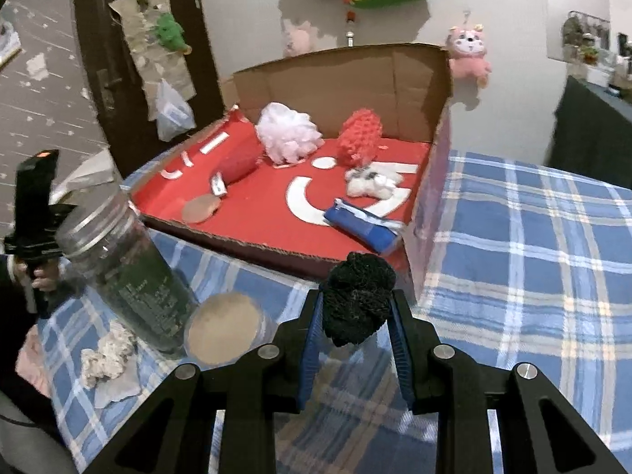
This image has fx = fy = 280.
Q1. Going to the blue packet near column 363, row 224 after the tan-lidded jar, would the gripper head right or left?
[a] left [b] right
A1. b

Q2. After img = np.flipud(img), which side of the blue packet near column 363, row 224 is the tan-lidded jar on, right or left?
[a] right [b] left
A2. b

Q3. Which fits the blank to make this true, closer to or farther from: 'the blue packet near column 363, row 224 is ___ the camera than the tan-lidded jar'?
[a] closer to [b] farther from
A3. b

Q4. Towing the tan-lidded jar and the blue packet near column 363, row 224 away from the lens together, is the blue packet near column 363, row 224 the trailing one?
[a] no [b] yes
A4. a

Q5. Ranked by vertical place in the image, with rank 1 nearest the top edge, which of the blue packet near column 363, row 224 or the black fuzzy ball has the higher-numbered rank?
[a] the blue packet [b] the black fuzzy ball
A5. b

